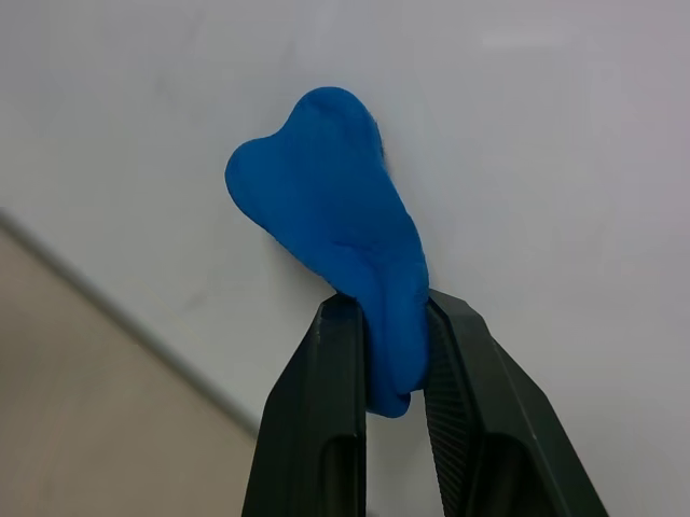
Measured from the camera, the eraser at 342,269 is 9.0cm away.
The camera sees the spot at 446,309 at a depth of 7.9cm.
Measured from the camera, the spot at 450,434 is 6.9cm away.
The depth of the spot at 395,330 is 8.3cm.
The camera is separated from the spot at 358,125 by 9.6cm.
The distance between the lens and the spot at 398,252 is 9.1cm.
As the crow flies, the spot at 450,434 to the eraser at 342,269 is 3.8cm.
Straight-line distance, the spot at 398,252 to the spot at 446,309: 1.8cm.
